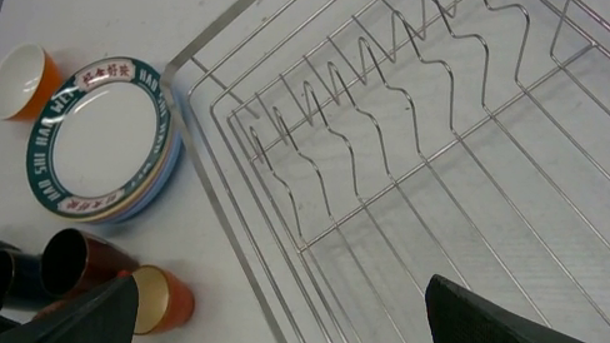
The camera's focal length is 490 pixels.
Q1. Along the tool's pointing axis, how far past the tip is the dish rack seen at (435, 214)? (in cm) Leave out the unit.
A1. 16.9

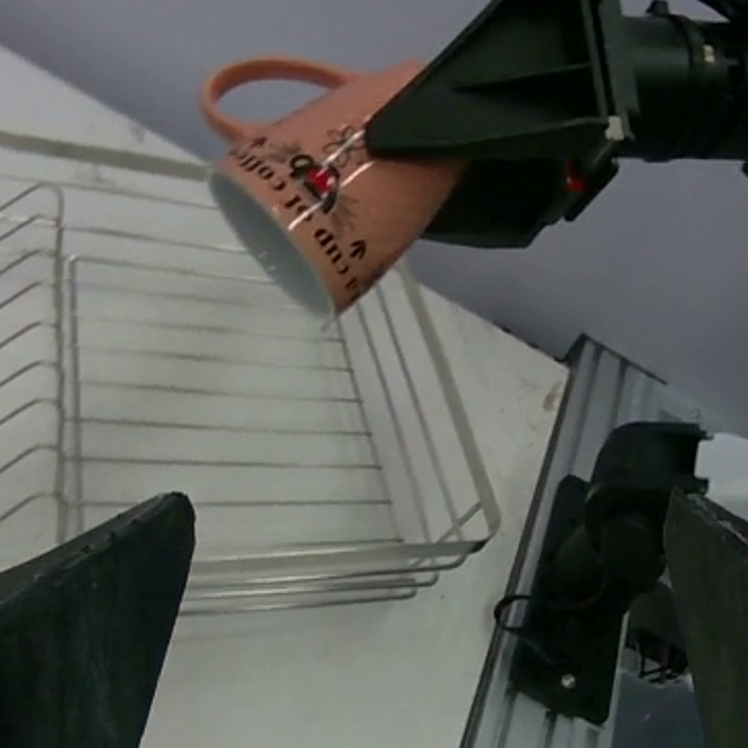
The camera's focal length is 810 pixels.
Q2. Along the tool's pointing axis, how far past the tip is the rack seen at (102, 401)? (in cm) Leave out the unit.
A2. 27.8

